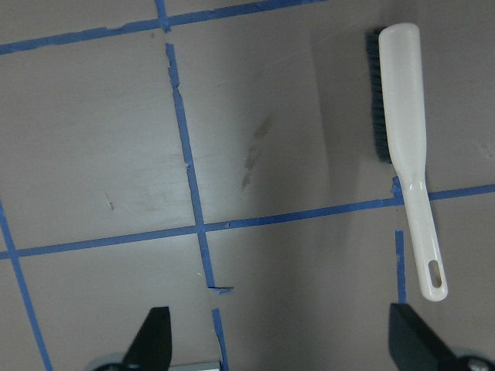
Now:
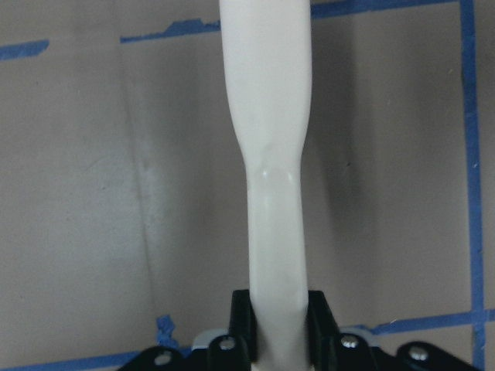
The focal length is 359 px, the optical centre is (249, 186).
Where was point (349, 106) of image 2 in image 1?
out of view
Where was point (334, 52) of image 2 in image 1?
out of view
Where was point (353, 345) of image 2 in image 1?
on the gripper
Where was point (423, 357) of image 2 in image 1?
on the gripper
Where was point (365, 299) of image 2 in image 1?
out of view
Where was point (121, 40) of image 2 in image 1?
out of view
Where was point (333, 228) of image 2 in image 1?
out of view
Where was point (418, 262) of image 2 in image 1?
out of view
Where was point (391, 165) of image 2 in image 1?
out of view
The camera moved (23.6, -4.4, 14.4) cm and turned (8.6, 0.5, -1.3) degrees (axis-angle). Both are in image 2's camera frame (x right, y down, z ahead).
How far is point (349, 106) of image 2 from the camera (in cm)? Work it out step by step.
Match in image 1: out of view, so can't triangulate
Estimated depth ≈ 26.4 cm
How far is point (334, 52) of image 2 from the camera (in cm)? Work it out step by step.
Match in image 1: out of view, so can't triangulate
Estimated depth ≈ 26.0 cm
